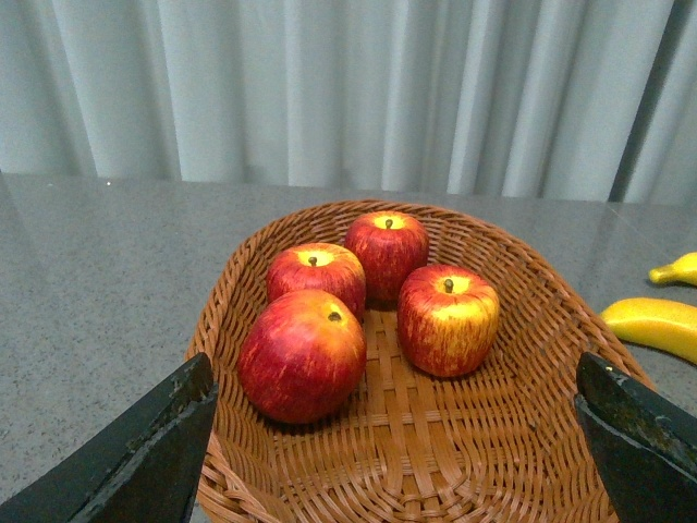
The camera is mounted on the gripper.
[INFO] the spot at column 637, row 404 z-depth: 8.0 cm
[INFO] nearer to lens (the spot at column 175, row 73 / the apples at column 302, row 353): the apples at column 302, row 353
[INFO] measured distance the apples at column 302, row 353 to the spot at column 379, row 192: 47.4 cm
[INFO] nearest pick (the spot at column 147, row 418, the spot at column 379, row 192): the spot at column 147, row 418
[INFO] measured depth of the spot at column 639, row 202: 65.4 cm
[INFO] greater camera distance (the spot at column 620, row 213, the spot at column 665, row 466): the spot at column 620, row 213
